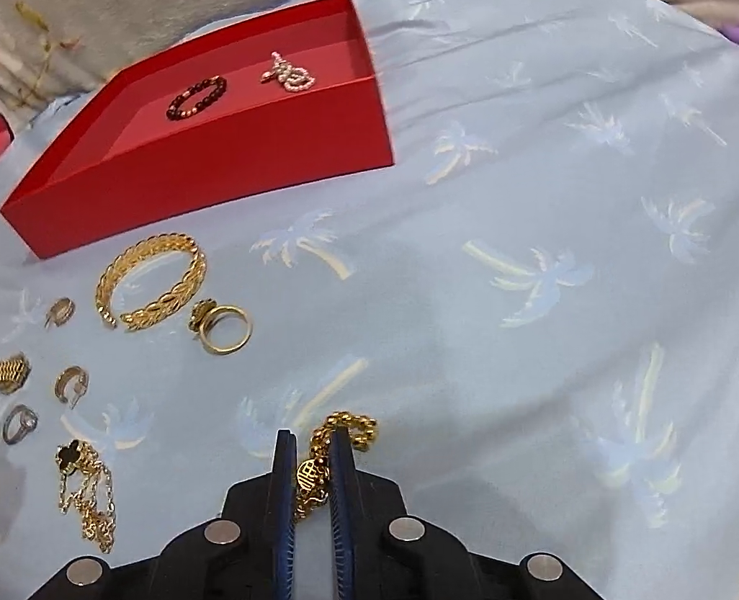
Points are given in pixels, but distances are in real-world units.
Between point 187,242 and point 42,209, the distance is 107 millimetres.
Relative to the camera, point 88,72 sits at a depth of 496 millimetres.
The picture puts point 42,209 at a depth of 211 millimetres.
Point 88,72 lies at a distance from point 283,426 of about 643 millimetres.
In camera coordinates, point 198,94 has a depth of 362 millimetres.
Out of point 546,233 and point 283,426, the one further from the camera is point 546,233.
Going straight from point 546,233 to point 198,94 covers 339 millimetres.
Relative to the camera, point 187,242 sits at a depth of 206 millimetres.
